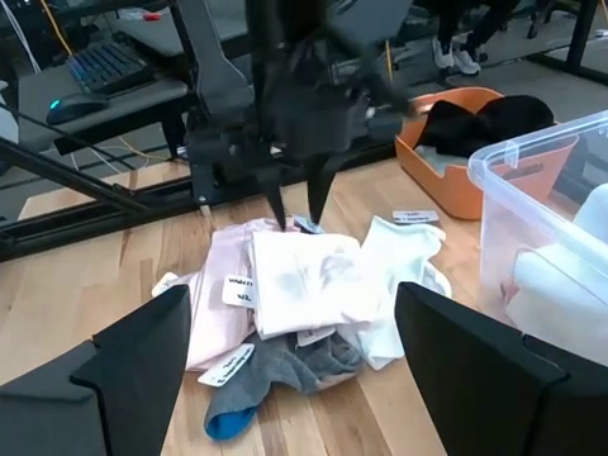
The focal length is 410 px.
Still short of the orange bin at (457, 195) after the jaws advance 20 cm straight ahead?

yes

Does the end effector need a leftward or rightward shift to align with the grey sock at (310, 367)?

right

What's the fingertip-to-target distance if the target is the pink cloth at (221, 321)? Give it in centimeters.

about 29.1 cm

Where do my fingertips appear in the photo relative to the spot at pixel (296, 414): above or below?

above

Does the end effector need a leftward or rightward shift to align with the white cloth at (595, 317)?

right

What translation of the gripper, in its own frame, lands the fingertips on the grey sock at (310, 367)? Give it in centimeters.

right by 3.0 cm, down by 17.3 cm, forward by 18.3 cm

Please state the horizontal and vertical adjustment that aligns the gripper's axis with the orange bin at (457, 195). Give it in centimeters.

right by 20.8 cm, down by 7.2 cm

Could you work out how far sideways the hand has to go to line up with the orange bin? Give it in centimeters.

right by 20.8 cm

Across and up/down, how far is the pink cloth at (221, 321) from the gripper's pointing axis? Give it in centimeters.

left by 5.0 cm, down by 16.3 cm

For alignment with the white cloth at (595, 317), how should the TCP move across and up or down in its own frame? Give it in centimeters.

right by 19.7 cm, down by 8.6 cm

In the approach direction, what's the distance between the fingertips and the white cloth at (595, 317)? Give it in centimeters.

about 12.2 cm

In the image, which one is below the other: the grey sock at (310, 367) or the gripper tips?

the grey sock at (310, 367)

